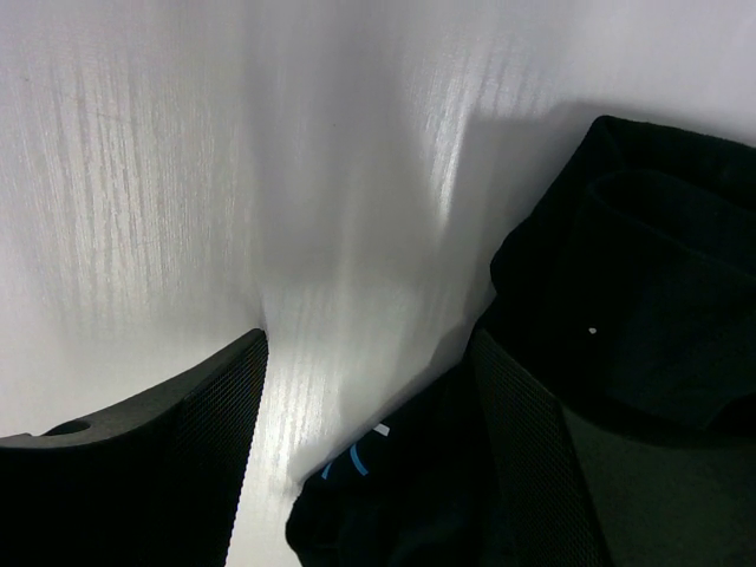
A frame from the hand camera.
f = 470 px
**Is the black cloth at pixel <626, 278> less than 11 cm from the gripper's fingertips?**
yes

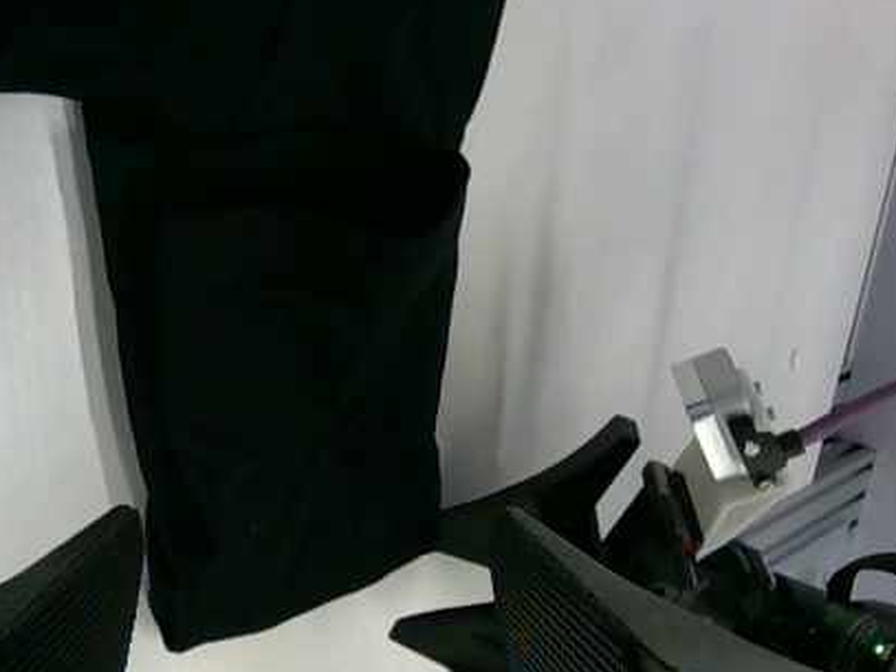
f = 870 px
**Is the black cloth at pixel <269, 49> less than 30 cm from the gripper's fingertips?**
yes

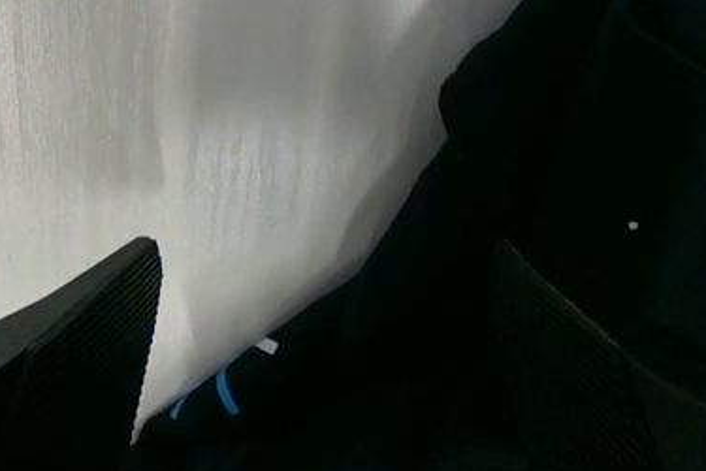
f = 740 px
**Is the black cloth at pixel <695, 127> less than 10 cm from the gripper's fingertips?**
yes

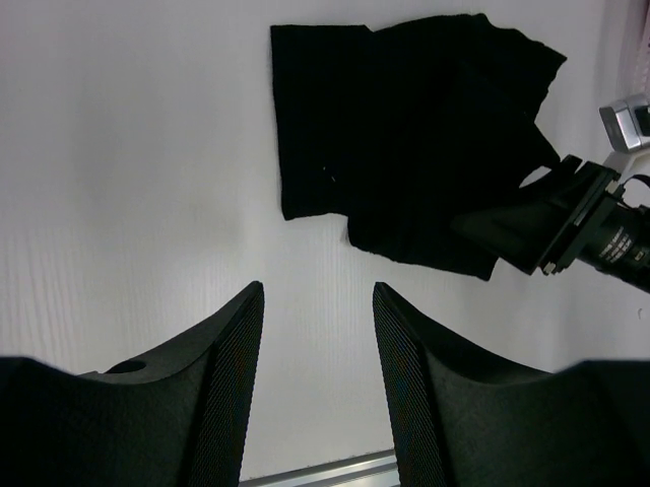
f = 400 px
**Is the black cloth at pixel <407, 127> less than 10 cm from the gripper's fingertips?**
no

